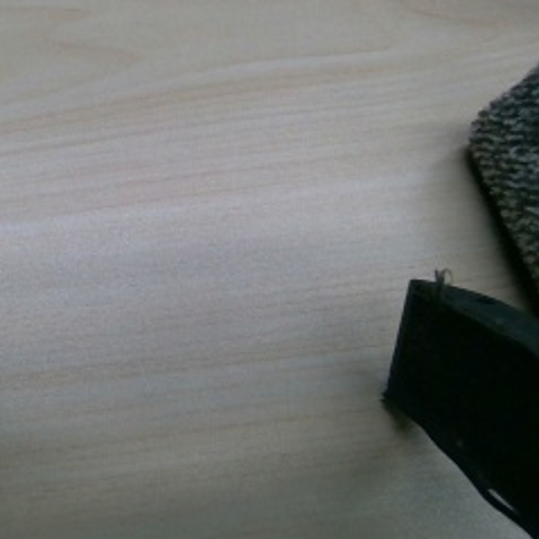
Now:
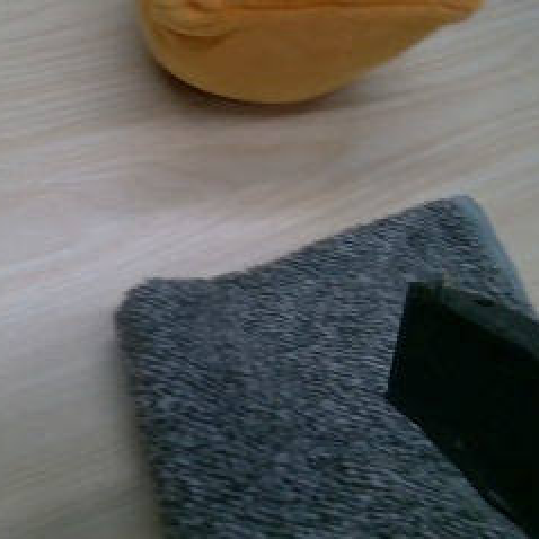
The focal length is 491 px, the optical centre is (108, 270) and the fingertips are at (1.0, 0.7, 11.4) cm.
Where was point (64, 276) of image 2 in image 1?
[380, 79]
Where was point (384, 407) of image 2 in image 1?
out of view
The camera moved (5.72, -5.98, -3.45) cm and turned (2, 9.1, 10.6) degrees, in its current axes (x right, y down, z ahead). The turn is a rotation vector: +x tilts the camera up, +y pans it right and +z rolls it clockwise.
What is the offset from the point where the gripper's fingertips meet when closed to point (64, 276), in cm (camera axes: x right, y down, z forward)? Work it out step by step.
Match in image 1: (380, 79)
Lens distortion: small
Corrected for the turn = (380, 79) rotated by (-2, -9.1, -10.6) degrees = (249, 74)
Disparity in y = 74 - 276 = -202 px
Pixels from centre = 74 - 270 = -196 px
Depth = (focal length · move down - pixels from centre · move ahead) / disparity = (491 · (-5.98) - (-196) · (-3.45)) / (-202) = (-2936.18 - 676.2) / (-202) = -3612.38 / (-202) = 17.9 cm
Right of the camera = (x - centre x) · depth / focal length = (64 - 108) · 17.9 / 491 = -1.6 cm
Down from the camera = (y - centre y) · depth / focal length = (276 - 270) · 17.9 / 491 = 0.2 cm
Offset = (right, down, depth) - fingertips = (-1.6, 0.2, 17.9) - (1.0, 0.7, 11.4) = (-2.6, -0.5, 6.5) cm
Between the fingers? no
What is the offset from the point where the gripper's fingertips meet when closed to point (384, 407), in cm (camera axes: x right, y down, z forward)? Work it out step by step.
Match in image 1: out of view, so can't triangulate
Estimated depth ≈ 15.1 cm
Right of the camera = (x - centre x) · depth / focal length = (384 - 108) · 15.1 / 491 = 8.5 cm
Down from the camera = (y - centre y) · depth / focal length = (407 - 270) · 15.1 / 491 = 4.2 cm
Offset = (right, down, depth) - fingertips = (8.5, 4.2, 15.1) - (1.0, 0.7, 11.4) = (7.5, 3.5, 3.7) cm
Between the fingers? no
